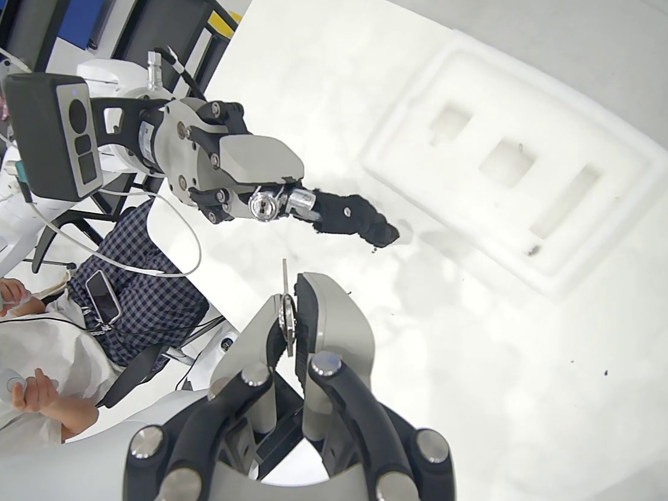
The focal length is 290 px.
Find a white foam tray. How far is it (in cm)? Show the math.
Pixel: (494, 148)
Edges: (462, 235), (566, 86)
Apparent span = sqrt((566 - 462)**2 + (235 - 86)**2) = 182 px
Physical span ~ 21.4 cm
Depth = focal length * physical span / apparent span = 290 * 21.4 / 182 = 34.1 cm
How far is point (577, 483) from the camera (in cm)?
36.7
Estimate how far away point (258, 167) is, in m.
0.187
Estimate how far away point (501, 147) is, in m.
0.356
